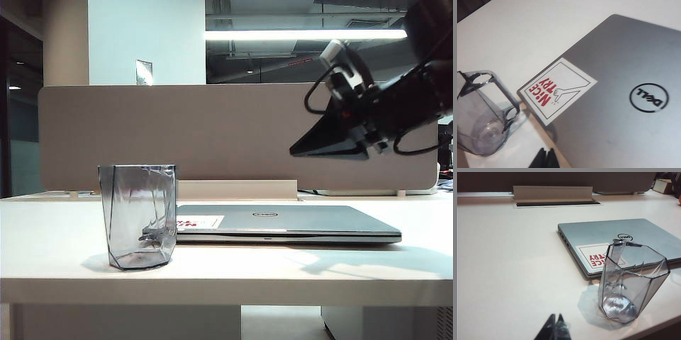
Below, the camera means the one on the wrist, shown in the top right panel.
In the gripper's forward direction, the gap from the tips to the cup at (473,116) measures 108 mm.
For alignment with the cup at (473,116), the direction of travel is left.
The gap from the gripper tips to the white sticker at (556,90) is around 178 mm.
